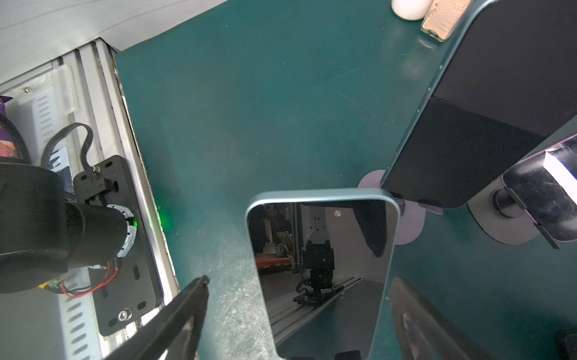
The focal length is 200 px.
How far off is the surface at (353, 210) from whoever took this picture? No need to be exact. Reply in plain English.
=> Estimated at 9 cm.
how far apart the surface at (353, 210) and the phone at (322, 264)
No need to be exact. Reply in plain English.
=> Just about 4 cm.
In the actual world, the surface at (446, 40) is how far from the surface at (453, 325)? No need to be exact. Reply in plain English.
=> It's about 37 cm.
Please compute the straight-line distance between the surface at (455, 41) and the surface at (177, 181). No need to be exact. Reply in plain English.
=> Somewhere around 31 cm.
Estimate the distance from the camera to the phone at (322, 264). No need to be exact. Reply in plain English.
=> Approximately 11 cm.
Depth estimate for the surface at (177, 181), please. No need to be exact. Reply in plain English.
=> Estimated at 28 cm.
